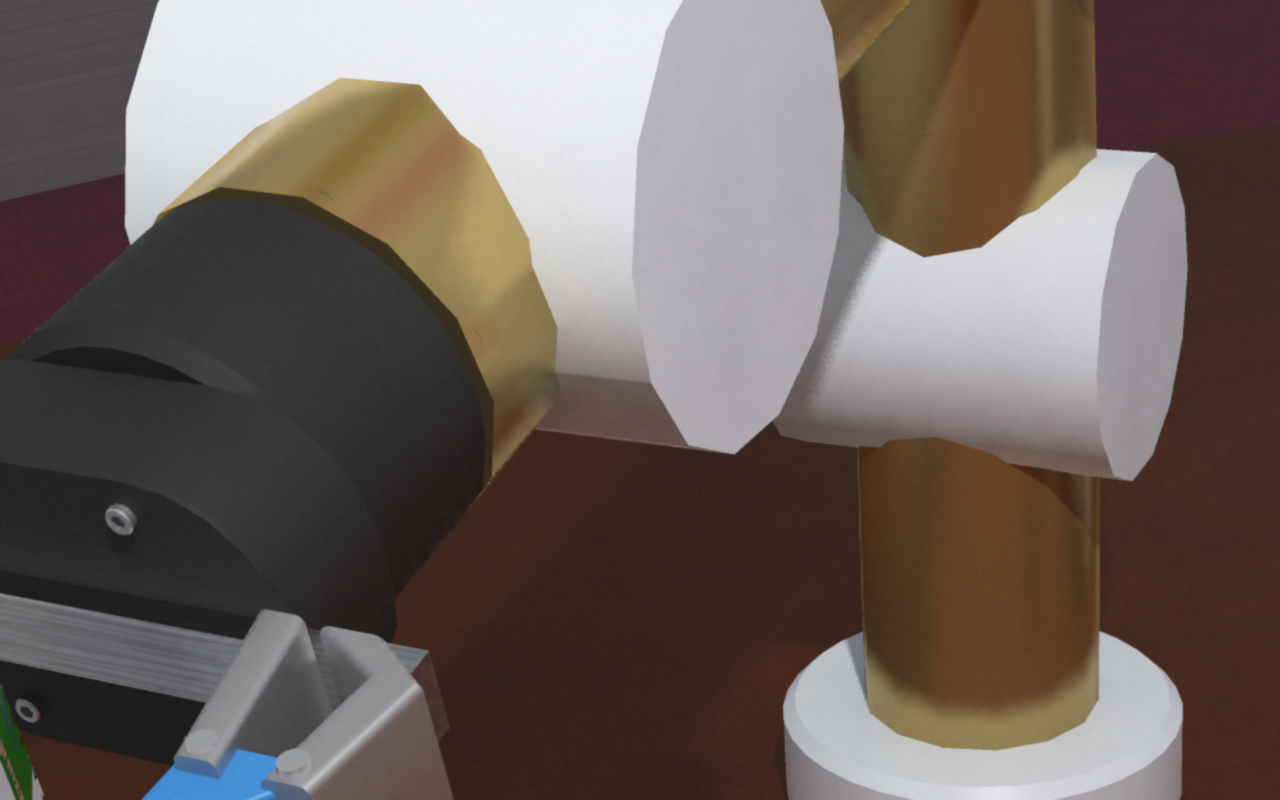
[INFO] camera depth of pixel (x=1104, y=362): 75.0 cm
[INFO] measured distance pixel (x=1189, y=335) to pixel (x=505, y=234): 83.9 cm
[INFO] deeper of pixel (x=499, y=482) and pixel (x=956, y=266): Pixel (x=499, y=482)
[INFO] camera depth of pixel (x=738, y=104): 48.4 cm
[INFO] true distance pixel (x=995, y=500) to pixel (x=956, y=266): 7.6 cm
